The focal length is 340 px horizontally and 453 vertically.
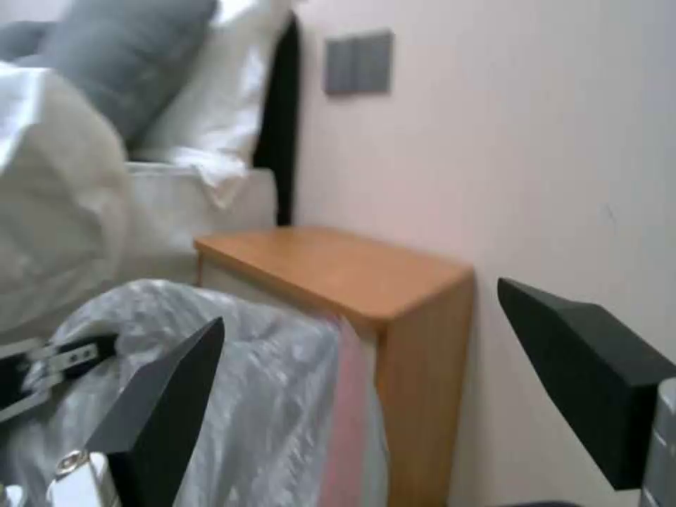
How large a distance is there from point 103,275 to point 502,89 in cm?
70.0

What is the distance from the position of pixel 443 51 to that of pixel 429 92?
0.059 m

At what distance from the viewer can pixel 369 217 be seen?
782 mm

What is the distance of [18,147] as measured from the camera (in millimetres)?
390

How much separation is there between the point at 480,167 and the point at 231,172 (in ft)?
1.631

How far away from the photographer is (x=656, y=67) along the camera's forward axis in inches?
17.76

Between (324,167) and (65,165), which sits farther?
(324,167)

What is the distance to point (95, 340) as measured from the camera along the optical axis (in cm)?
28.3

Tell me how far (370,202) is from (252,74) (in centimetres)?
34.9

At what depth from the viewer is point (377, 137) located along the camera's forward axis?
0.751 m

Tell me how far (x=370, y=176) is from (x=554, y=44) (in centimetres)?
37.8

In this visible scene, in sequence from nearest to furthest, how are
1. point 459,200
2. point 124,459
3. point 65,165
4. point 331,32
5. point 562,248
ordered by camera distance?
point 124,459 < point 65,165 < point 562,248 < point 459,200 < point 331,32

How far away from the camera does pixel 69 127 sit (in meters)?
0.452

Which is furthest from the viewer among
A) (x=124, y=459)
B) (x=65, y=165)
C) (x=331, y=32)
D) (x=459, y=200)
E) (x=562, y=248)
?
(x=331, y=32)

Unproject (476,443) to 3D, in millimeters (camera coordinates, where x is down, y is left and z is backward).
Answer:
(277, -270, -671)

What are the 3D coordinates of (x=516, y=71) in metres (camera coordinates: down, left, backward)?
(-0.230, -0.293, -0.561)

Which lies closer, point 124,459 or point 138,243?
point 124,459

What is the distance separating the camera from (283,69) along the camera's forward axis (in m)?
0.836

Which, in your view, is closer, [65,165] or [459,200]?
[65,165]

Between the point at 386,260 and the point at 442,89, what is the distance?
270 millimetres

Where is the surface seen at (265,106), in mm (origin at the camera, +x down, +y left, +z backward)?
(-275, 180, -837)

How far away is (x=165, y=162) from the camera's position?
73.1 cm

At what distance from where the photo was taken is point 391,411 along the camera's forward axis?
0.442 m
